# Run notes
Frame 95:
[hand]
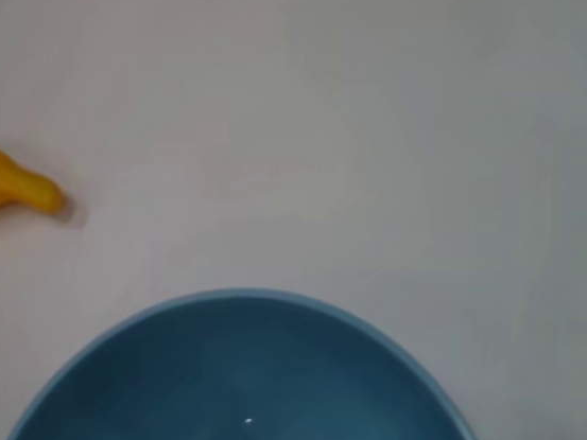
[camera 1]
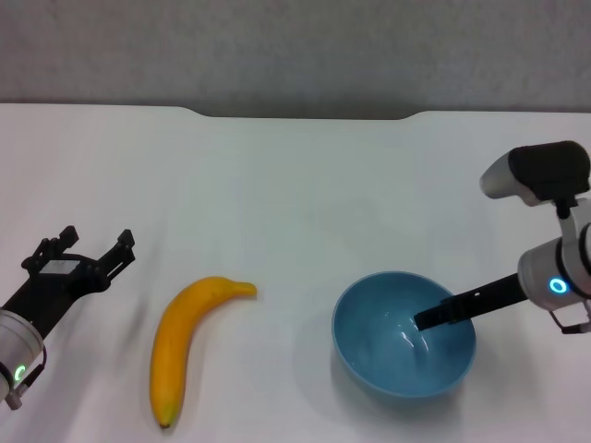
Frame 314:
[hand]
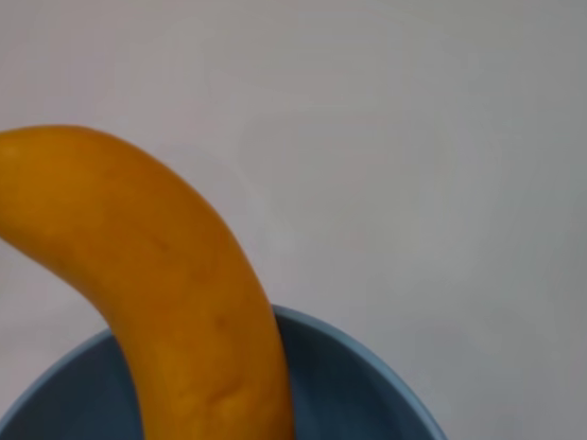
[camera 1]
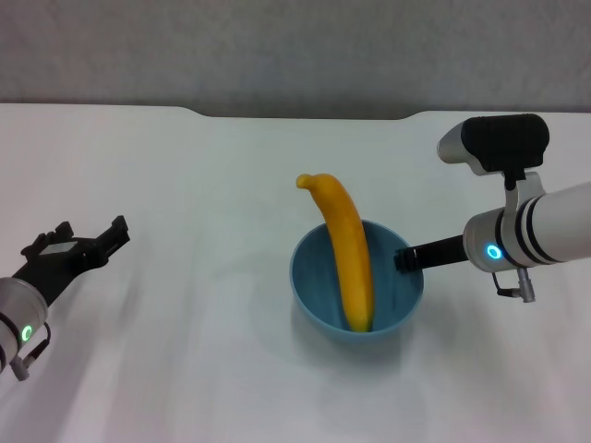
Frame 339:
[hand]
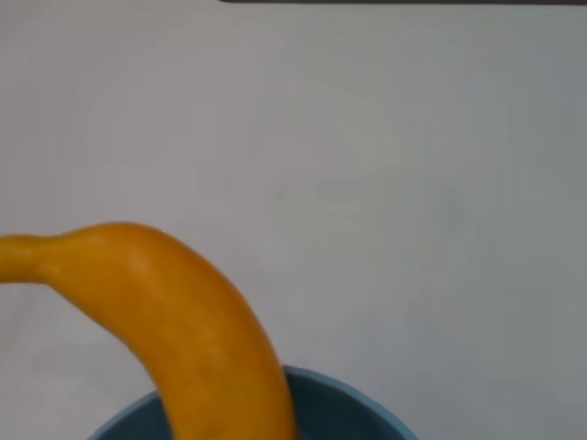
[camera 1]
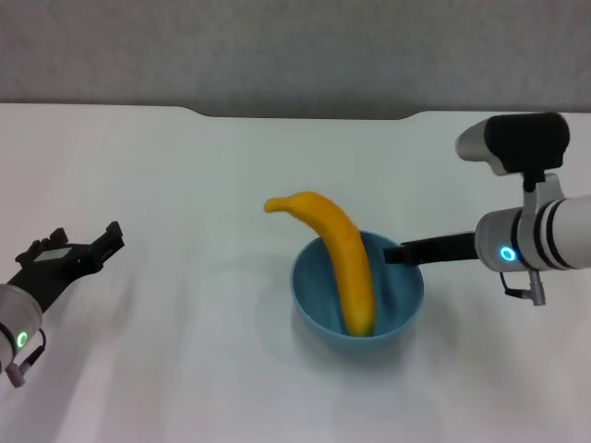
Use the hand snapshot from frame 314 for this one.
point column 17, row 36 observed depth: 0.41 m.
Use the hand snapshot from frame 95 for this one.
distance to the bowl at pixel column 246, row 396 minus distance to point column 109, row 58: -0.10 m.
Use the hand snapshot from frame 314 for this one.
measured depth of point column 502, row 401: 0.24 m.
